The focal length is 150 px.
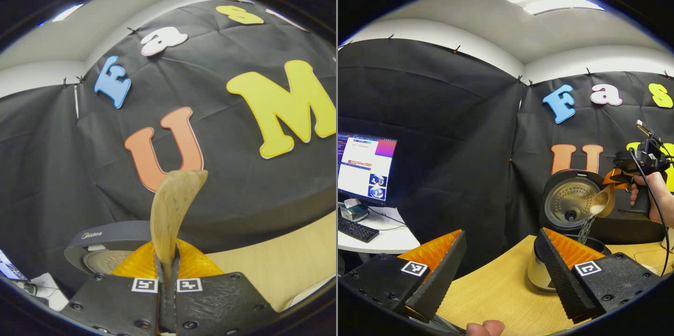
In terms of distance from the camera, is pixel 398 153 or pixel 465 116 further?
pixel 465 116

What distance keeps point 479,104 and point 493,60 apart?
1290 mm

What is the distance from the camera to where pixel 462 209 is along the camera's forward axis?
0.801 metres

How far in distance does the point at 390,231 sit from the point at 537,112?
1.212 meters

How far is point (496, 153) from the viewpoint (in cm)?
97.2

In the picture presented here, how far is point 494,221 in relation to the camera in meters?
0.909

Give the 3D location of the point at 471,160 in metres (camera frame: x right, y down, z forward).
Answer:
(-0.202, -0.048, 0.852)

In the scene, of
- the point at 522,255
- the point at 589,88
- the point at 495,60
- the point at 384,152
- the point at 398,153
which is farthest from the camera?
the point at 495,60

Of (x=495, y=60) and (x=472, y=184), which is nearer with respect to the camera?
(x=472, y=184)

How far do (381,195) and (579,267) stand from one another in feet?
1.842

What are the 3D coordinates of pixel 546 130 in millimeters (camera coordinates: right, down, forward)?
(286, -303, 977)

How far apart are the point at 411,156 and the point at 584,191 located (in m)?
0.761

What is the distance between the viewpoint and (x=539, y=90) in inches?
42.84

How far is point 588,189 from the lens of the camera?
400 mm

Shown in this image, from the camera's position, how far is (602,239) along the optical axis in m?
0.565

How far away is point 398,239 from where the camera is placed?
0.348m

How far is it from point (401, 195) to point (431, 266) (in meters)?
0.711

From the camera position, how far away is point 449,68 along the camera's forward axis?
67.5 centimetres

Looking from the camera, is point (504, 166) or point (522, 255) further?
point (504, 166)

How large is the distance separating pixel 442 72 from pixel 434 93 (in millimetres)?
178

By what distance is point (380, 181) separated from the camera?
1.204 ft

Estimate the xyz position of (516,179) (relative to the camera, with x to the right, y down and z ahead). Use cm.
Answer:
(6.7, 8.6, 97.4)

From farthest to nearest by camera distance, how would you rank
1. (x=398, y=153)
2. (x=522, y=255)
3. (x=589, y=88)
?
(x=589, y=88) > (x=398, y=153) > (x=522, y=255)
